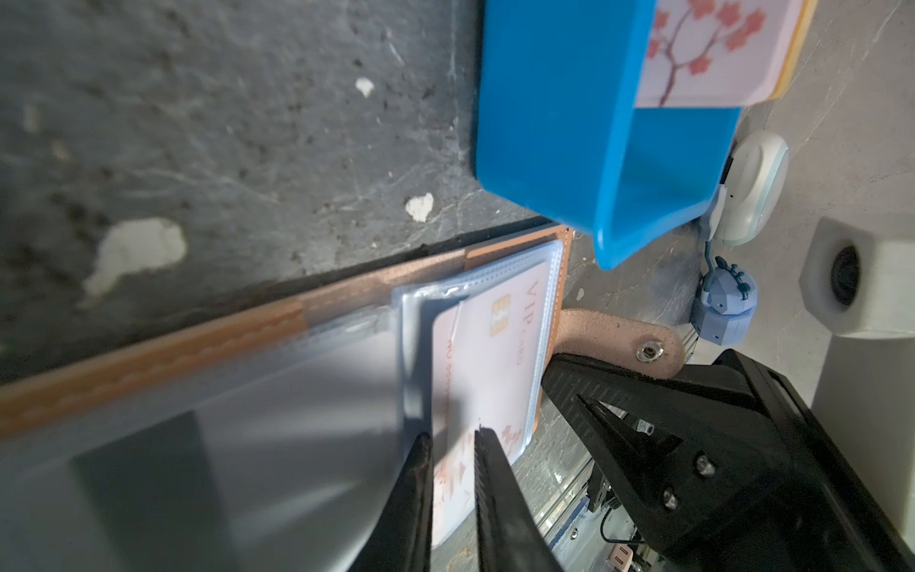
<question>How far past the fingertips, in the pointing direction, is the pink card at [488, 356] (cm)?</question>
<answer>2.3 cm.</answer>
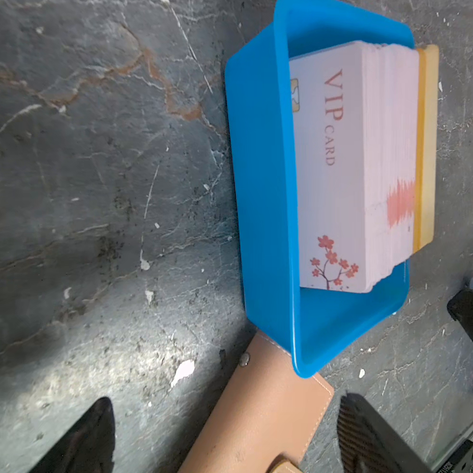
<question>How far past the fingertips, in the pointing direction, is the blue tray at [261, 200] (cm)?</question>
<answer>5.5 cm.</answer>
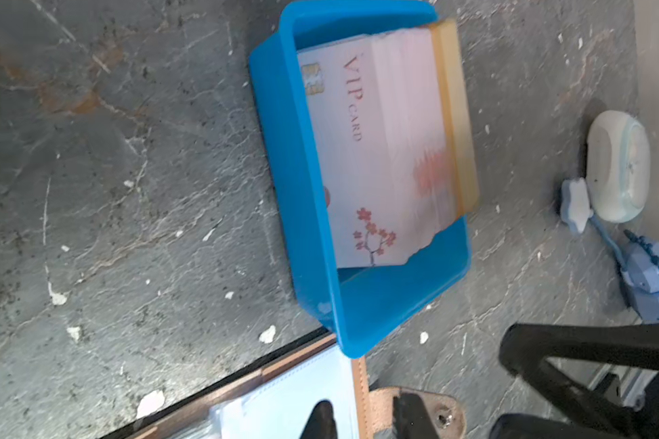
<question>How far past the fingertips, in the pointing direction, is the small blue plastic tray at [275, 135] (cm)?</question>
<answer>10.6 cm.</answer>
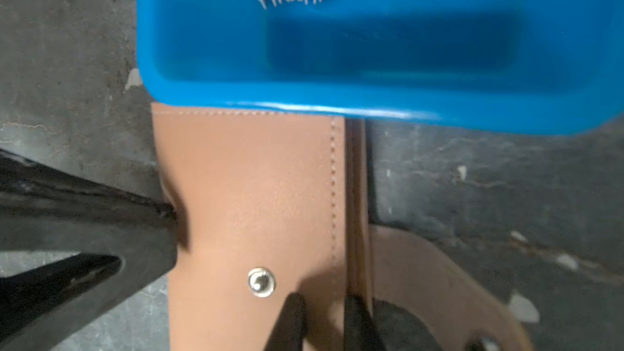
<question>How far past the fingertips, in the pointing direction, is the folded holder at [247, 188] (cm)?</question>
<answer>1.9 cm.</answer>
